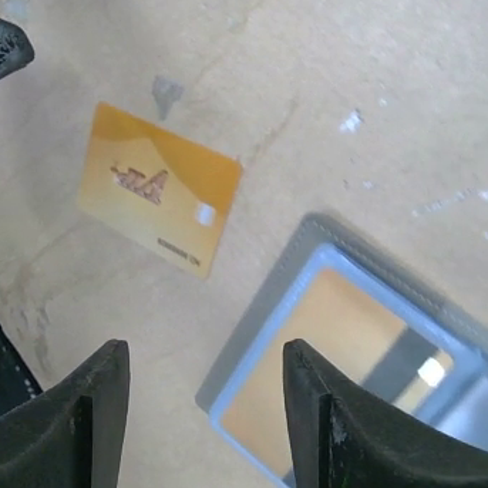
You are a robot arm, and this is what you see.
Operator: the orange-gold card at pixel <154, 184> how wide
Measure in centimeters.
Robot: Around 5.3 centimeters
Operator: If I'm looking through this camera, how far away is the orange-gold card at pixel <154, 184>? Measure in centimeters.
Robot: Around 25.3 centimeters
